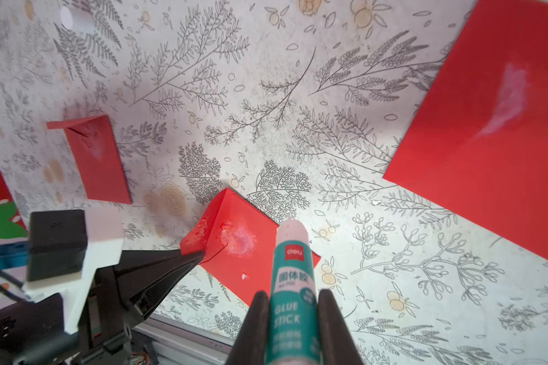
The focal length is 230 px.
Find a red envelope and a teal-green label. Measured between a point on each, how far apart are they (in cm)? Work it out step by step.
Red envelope: at (511, 149), depth ≈ 13.5 cm
Teal-green label: at (294, 324), depth ≈ 7.4 cm
Offset in the image plane ≈ 14.1 cm
Depth offset = 13.5 − 7.4 = 6.1 cm
Distance = √(offset in the image plane² + depth offset²) = √(14.1² + 6.1²) = 15.4 cm
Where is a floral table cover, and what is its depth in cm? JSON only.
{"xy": [258, 80], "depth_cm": 19.1}
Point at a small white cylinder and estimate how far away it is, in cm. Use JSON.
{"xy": [77, 21], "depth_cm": 24.0}
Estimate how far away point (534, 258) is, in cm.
14.6
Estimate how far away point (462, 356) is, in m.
0.18
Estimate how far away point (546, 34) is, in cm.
11.7
